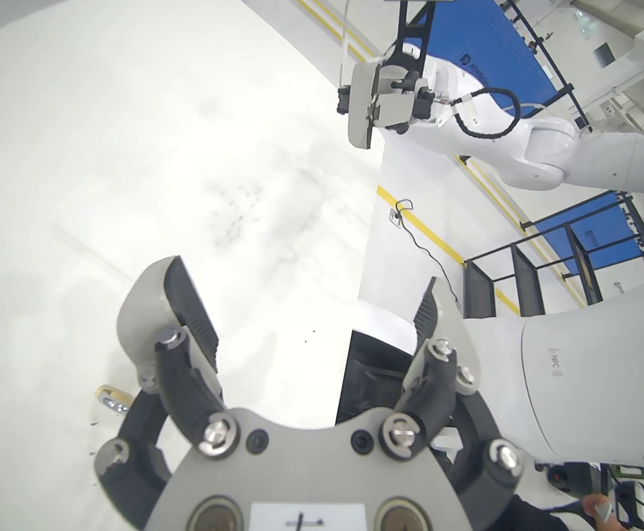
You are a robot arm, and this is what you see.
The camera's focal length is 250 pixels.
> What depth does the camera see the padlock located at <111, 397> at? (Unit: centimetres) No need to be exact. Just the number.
19
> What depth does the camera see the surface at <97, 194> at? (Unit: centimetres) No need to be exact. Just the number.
25
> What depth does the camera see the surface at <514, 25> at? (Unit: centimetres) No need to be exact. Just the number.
195
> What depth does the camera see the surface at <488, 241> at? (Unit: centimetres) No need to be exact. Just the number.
268
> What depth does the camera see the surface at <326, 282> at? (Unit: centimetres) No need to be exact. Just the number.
40
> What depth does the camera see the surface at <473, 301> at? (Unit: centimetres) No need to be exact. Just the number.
188
